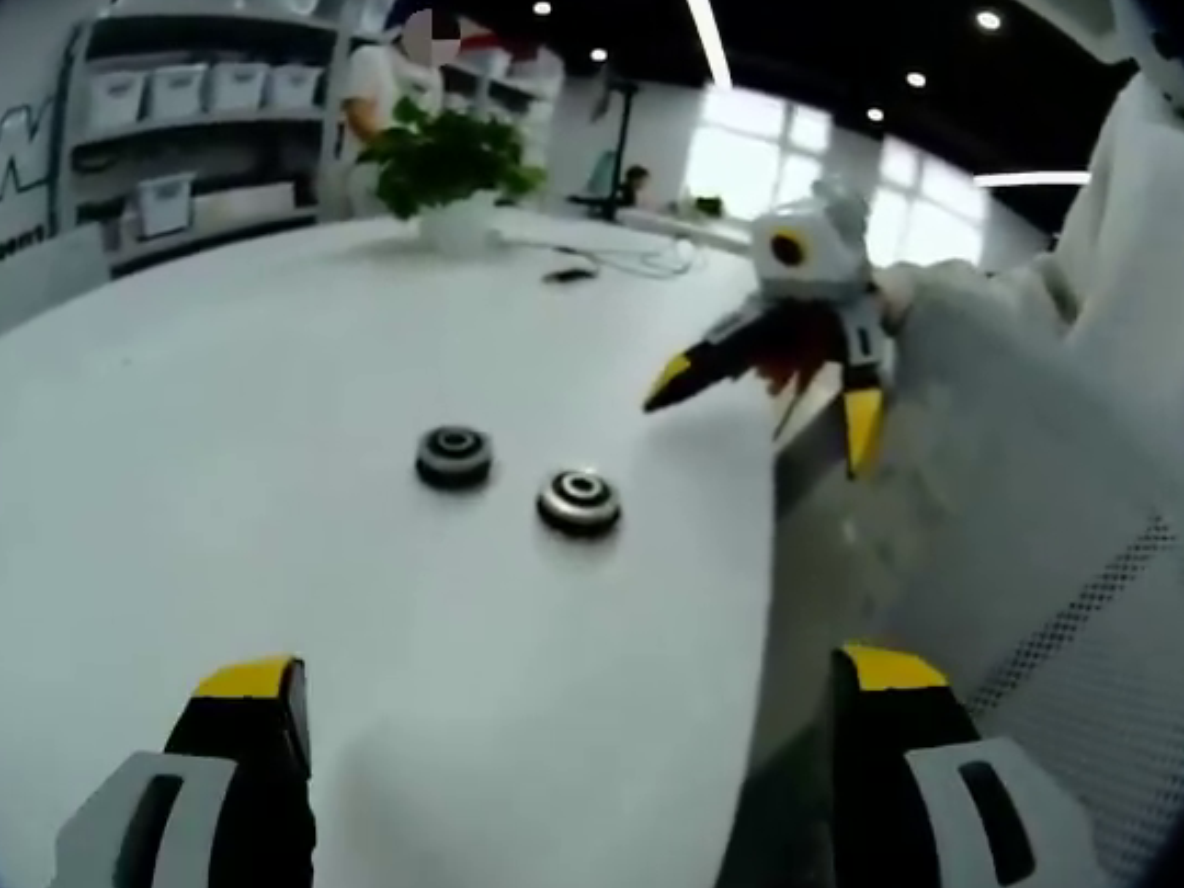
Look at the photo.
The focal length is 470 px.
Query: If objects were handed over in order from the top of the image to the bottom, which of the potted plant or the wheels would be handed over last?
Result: the wheels
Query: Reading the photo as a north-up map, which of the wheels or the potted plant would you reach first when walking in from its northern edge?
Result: the potted plant
